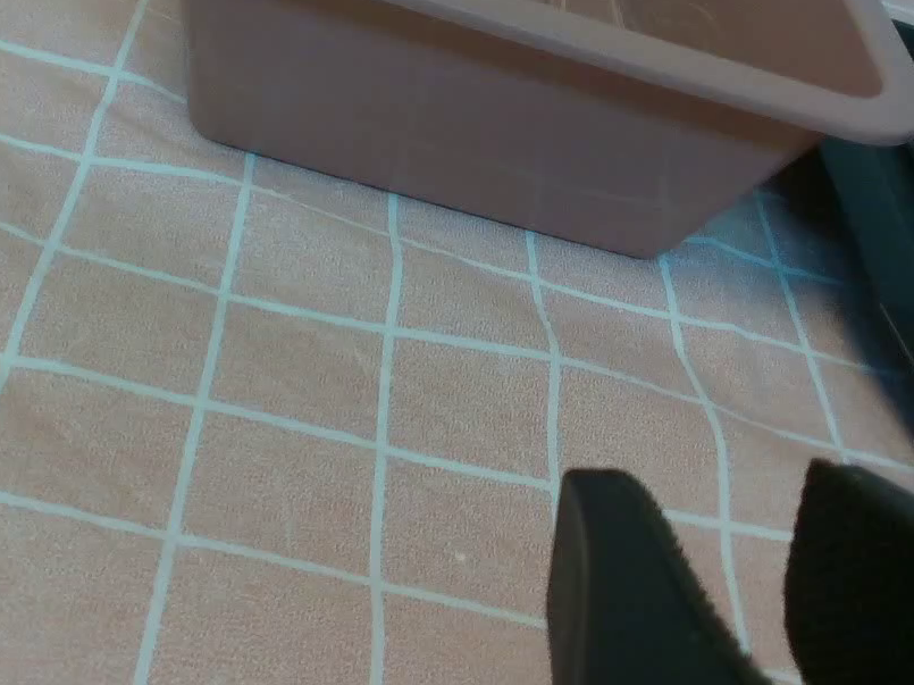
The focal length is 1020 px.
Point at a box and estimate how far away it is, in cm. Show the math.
Pixel: (499, 95)
Opposite edges: (186, 62), (912, 62)
Size in pixels = 912 - 186 = 726 px
Real size: about 21.4 cm
Depth = focal length * real size / size in pixels = 1020 * 21.4 / 726 = 30.1 cm
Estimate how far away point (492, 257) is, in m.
0.338
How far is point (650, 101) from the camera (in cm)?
27.6
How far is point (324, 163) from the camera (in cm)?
33.0
